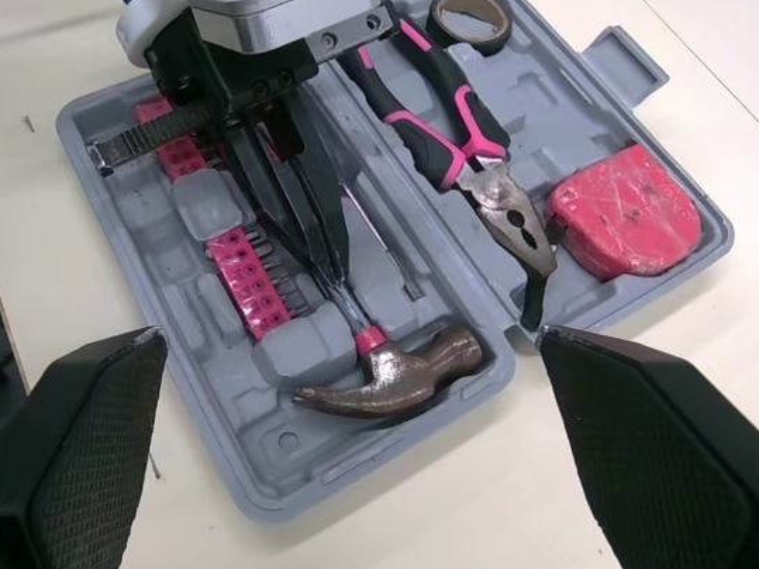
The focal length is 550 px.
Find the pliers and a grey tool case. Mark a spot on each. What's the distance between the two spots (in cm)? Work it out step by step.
Pliers: pixel (471, 164), depth ≈ 25.4 cm
Grey tool case: pixel (563, 103), depth ≈ 28.1 cm
Offset in the image plane ≈ 6.8 cm
Depth offset = 28.1 - 25.4 = 2.7 cm
Straight-line distance = sqrt(offset in the image plane^2 + depth offset^2) = sqrt(6.8^2 + 2.7^2) = 7.3 cm
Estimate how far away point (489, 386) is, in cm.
20.5
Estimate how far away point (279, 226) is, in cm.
21.1
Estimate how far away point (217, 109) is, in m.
0.19
